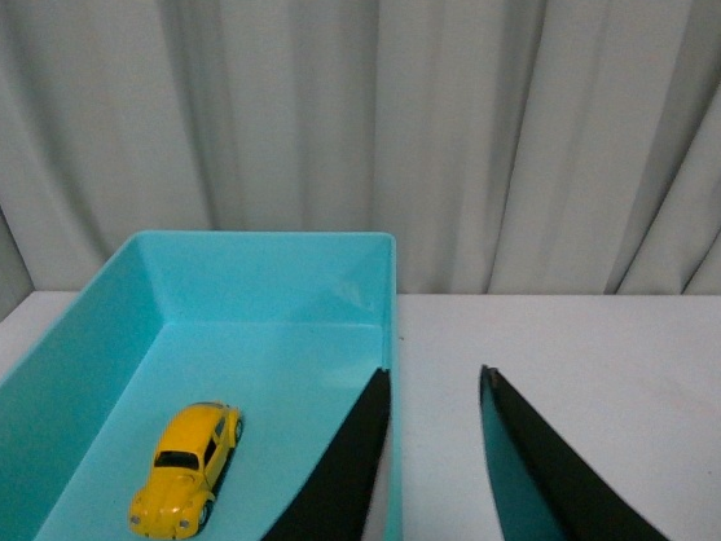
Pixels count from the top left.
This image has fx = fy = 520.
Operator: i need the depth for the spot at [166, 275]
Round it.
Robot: 19 inches
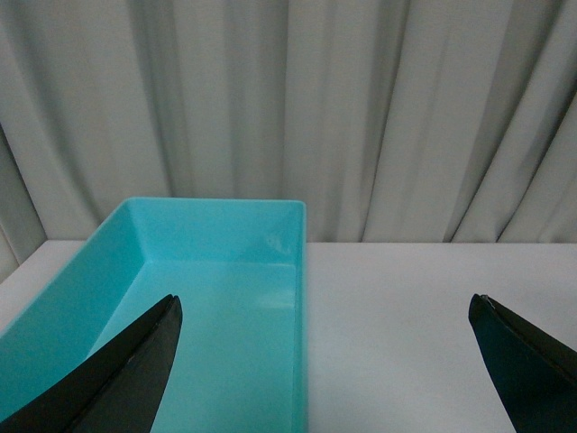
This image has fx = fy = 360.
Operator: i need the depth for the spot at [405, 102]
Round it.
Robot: 17 inches
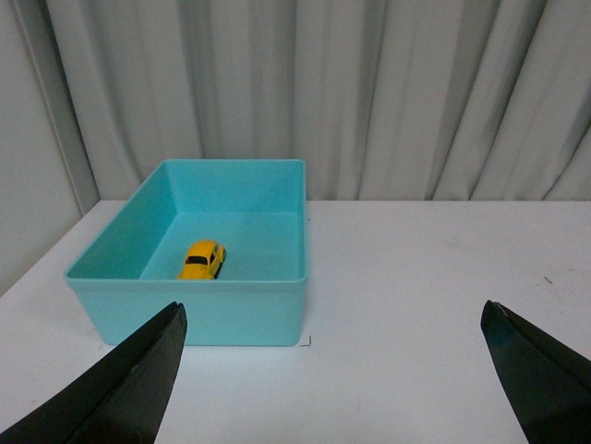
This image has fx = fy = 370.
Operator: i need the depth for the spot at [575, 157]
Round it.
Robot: 26 inches
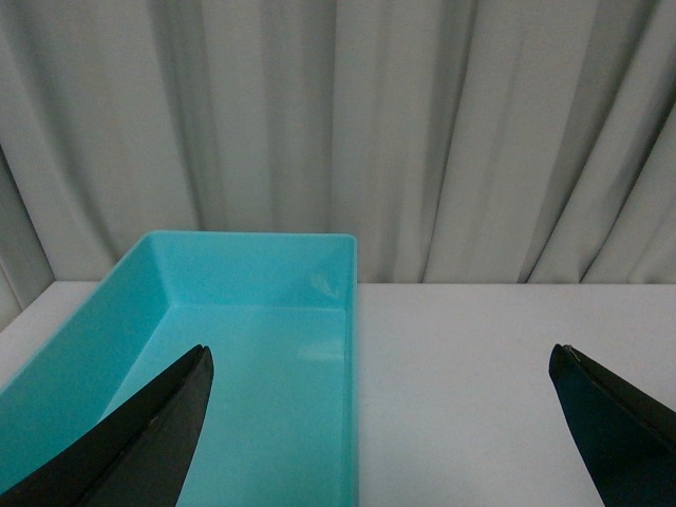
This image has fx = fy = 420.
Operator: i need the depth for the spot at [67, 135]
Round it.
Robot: 18 inches
